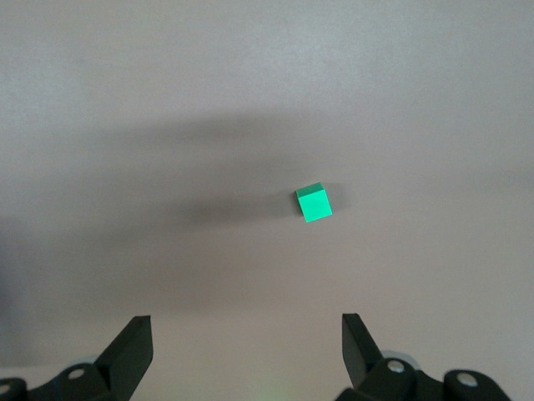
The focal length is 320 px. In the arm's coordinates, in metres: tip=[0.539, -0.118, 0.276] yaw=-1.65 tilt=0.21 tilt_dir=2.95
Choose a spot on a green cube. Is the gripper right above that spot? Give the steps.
Green cube: pixel (312, 196)
Where the gripper would land: (263, 178)
Gap right in the picture ≈ 0.062 m
Gap up in the picture ≈ -0.015 m
Picture right, in the arm's axes = (cos(yaw), sin(yaw)) = (cos(-1.65), sin(-1.65)) = (-0.079, -0.997)
Picture up, in the arm's axes = (-sin(yaw), cos(yaw)) = (0.997, -0.079)
Move = gap right * picture right + gap up * picture up = 0.062 * (-0.079, -0.997) + (-0.015) * (0.997, -0.079) = (-0.020, -0.061) m
Target = tip + move = (0.539, -0.118) + (-0.020, -0.061) = (0.519, -0.179) m
Distance to move = sqrt((-0.020)^2 + (-0.061)^2) = 0.064 m
Lined up (within 0.02 m)? 0.064 >= 0.02, so no
